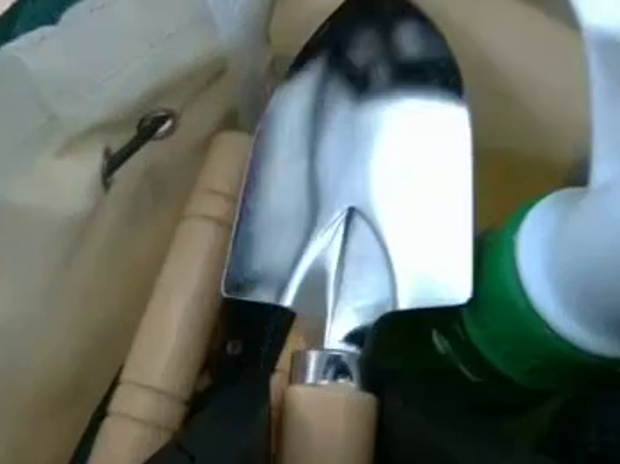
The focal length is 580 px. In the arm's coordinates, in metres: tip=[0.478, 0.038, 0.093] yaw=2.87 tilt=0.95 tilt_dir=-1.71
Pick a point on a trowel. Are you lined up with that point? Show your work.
Trowel: at (353, 247)
Where the gripper would land if lowered straight down: (318, 393)
Error right in the picture ≈ 0.009 m
Error up in the picture ≈ 0.020 m
Picture right, in the arm's axes = (cos(yaw), sin(yaw)) = (cos(2.87), sin(2.87)) = (-0.963, 0.268)
Picture up, in the arm's axes = (-sin(yaw), cos(yaw)) = (-0.268, -0.963)
Move = error right × picture right + error up × picture up = 0.009 × (-0.963, 0.268) + 0.020 × (-0.268, -0.963) = (-0.014, -0.017) m
Goal = tip + move = (0.478, 0.038) + (-0.014, -0.017) = (0.464, 0.021) m
Length of the move = √((-0.014)² + (-0.017)²) = 0.022 m
Lined up (within 0.02 m)? 0.022 ≥ 0.02, so no
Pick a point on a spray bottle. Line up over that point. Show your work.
Spray bottle: at (615, 238)
Where the gripper would land if lowered straight down: (318, 393)
Error right in the picture ≈ 0.047 m
Error up in the picture ≈ 0.010 m
Picture right, in the arm's axes = (cos(yaw), sin(yaw)) = (cos(2.87), sin(2.87)) = (-0.963, 0.268)
Picture up, in the arm's axes = (-sin(yaw), cos(yaw)) = (-0.268, -0.963)
Move = error right × picture right + error up × picture up = 0.047 × (-0.963, 0.268) + 0.010 × (-0.268, -0.963) = (-0.048, 0.003) m
Goal = tip + move = (0.478, 0.038) + (-0.048, 0.003) = (0.430, 0.041) m
Length of the move = √((-0.048)² + 0.003²) = 0.048 m
Lined up before the move (within 0.02 m)? 0.048 ≥ 0.02, so no
